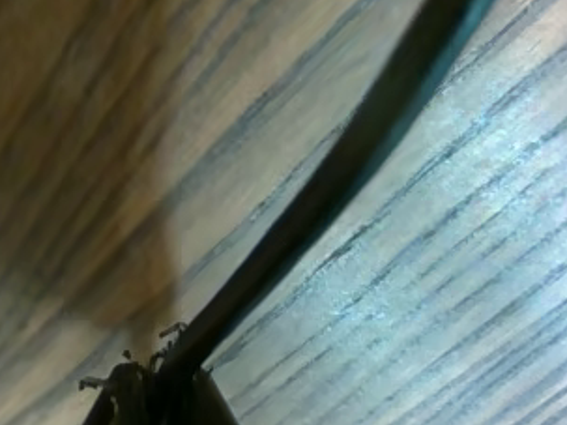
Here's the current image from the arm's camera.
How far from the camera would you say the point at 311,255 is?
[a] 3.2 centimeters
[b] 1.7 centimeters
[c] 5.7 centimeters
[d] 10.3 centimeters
d
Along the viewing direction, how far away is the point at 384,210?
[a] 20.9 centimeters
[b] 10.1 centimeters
b
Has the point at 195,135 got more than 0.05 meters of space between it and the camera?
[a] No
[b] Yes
b
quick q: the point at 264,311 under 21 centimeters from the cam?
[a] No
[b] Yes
b
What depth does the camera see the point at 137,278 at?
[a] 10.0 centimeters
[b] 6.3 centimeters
a
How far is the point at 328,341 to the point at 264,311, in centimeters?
1.4 centimeters
